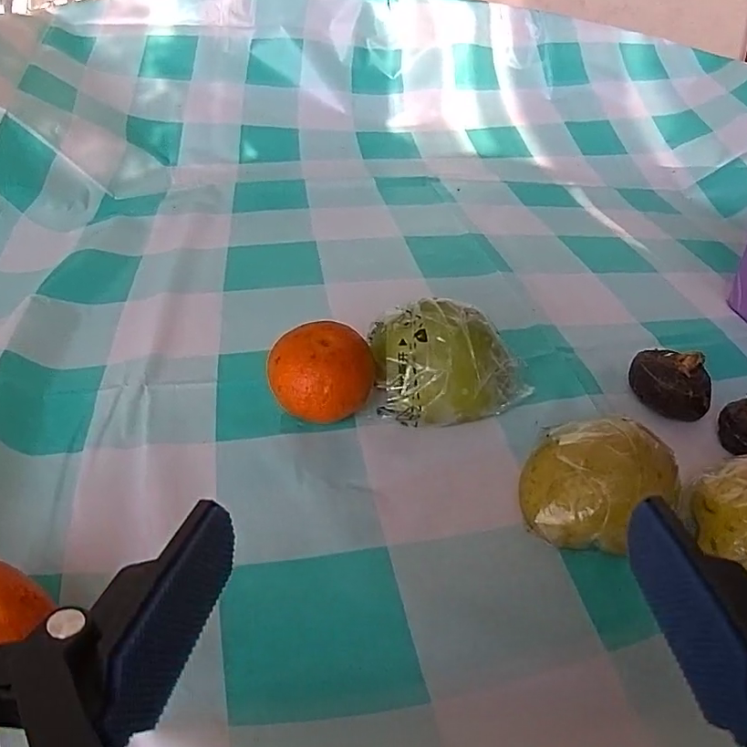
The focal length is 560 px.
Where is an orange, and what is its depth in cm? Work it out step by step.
Location: (319, 370)
Edge pixels: (272, 393), (371, 352)
Size in pixels = √((371 - 272)² + (393 - 352)²) = 107 px
Real size ≈ 4.1 cm
Depth = focal length × real size / size in pixels = 560 × 4.1 / 107 = 21.5 cm
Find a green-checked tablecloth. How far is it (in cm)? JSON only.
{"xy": [345, 233], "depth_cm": 36.4}
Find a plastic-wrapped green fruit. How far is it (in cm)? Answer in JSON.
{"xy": [445, 361], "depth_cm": 21.8}
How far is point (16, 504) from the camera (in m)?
0.16
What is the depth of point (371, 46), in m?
0.54
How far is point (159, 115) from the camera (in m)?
0.46
